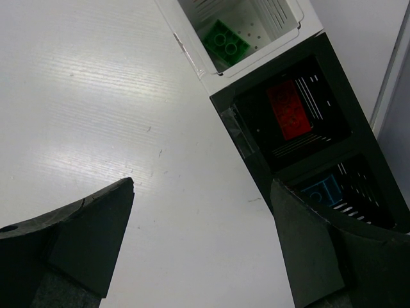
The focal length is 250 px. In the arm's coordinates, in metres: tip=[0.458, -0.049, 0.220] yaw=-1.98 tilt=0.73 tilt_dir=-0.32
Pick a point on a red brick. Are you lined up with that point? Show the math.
Red brick: pixel (288, 109)
Going straight down, the gripper lands at: (220, 144)
Offset right in the picture ≈ 0.082 m
Offset up in the picture ≈ 0.047 m
Picture right, in the arm's axes = (cos(yaw), sin(yaw)) = (cos(-1.98), sin(-1.98)) = (-0.398, -0.917)
Picture up, in the arm's axes = (-sin(yaw), cos(yaw)) = (0.917, -0.398)
Move = offset right × picture right + offset up × picture up = 0.082 × (-0.398, -0.917) + 0.047 × (0.917, -0.398) = (0.010, -0.094) m
Goal = tip + move = (0.458, -0.049) + (0.010, -0.094) = (0.468, -0.143) m
Distance to move = √(0.010² + (-0.094)²) = 0.095 m
Lined up (within 0.02 m)? 0.095 ≥ 0.02, so no
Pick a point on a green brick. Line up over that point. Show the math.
Green brick: pixel (225, 41)
Going straight down, the gripper lands at: (220, 144)
Offset right in the picture ≈ 0.008 m
Offset up in the picture ≈ 0.123 m
Picture right, in the arm's axes = (cos(yaw), sin(yaw)) = (cos(-1.98), sin(-1.98)) = (-0.398, -0.917)
Picture up, in the arm's axes = (-sin(yaw), cos(yaw)) = (0.917, -0.398)
Move = offset right × picture right + offset up × picture up = 0.008 × (-0.398, -0.917) + 0.123 × (0.917, -0.398) = (0.110, -0.056) m
Goal = tip + move = (0.458, -0.049) + (0.110, -0.056) = (0.568, -0.105) m
Distance to move = √(0.110² + (-0.056)²) = 0.123 m
Lined up before moving (within 0.02 m)? 0.123 ≥ 0.02, so no
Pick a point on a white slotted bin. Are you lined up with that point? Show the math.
White slotted bin: pixel (263, 51)
Going straight down, the gripper lands at: (220, 144)
Offset right in the picture ≈ 0.042 m
Offset up in the picture ≈ 0.092 m
Picture right, in the arm's axes = (cos(yaw), sin(yaw)) = (cos(-1.98), sin(-1.98)) = (-0.398, -0.917)
Picture up, in the arm's axes = (-sin(yaw), cos(yaw)) = (0.917, -0.398)
Move = offset right × picture right + offset up × picture up = 0.042 × (-0.398, -0.917) + 0.092 × (0.917, -0.398) = (0.068, -0.075) m
Goal = tip + move = (0.458, -0.049) + (0.068, -0.075) = (0.526, -0.124) m
Distance to move = √(0.068² + (-0.075)²) = 0.101 m
Lined up (within 0.02 m)? 0.101 ≥ 0.02, so no
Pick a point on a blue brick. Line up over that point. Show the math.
Blue brick: pixel (324, 189)
Going straight down, the gripper lands at: (220, 144)
Offset right in the picture ≈ 0.122 m
Offset up in the picture ≈ -0.043 m
Picture right, in the arm's axes = (cos(yaw), sin(yaw)) = (cos(-1.98), sin(-1.98)) = (-0.398, -0.917)
Picture up, in the arm's axes = (-sin(yaw), cos(yaw)) = (0.917, -0.398)
Move = offset right × picture right + offset up × picture up = 0.122 × (-0.398, -0.917) + (-0.043) × (0.917, -0.398) = (-0.088, -0.095) m
Goal = tip + move = (0.458, -0.049) + (-0.088, -0.095) = (0.370, -0.144) m
Distance to move = √((-0.088)² + (-0.095)²) = 0.129 m
Lined up before moving (within 0.02 m)? 0.129 ≥ 0.02, so no
